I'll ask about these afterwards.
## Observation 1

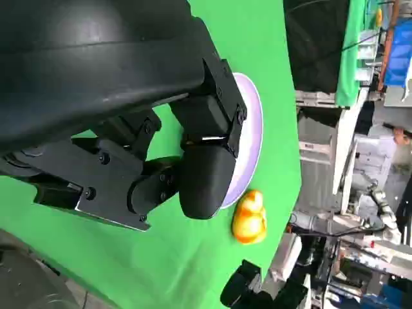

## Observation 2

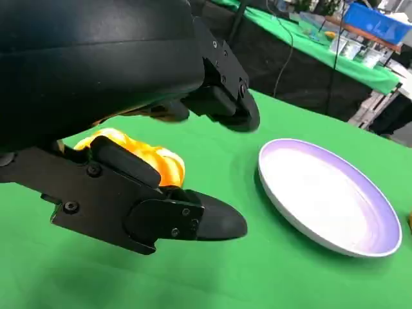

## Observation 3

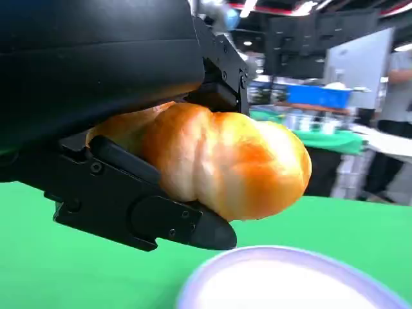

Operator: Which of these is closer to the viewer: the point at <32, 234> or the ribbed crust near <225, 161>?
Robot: The ribbed crust near <225, 161>
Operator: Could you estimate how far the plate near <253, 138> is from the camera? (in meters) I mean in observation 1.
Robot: Approx. 0.444 m
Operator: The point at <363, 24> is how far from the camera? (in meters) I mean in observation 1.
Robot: Approx. 0.900 m
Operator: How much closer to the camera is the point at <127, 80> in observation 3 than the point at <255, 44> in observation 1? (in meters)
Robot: 0.364 m
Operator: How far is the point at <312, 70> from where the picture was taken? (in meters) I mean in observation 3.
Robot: Approx. 2.256 m
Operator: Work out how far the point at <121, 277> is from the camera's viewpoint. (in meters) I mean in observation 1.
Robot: Approx. 0.260 m
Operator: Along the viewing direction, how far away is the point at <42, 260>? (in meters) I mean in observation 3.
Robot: Approx. 0.261 m
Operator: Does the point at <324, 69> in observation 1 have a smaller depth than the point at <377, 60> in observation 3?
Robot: Yes
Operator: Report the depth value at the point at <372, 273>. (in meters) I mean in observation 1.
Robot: Approx. 2.714 m
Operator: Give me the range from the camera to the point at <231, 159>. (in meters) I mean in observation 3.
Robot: Approx. 0.104 m
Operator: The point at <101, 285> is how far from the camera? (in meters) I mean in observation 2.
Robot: Approx. 0.182 m
